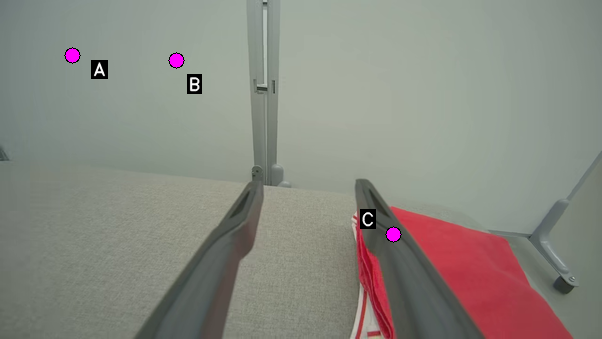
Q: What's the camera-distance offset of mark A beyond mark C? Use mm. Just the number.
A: 533
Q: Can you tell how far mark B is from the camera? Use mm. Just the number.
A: 610
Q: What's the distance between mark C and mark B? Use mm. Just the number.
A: 714
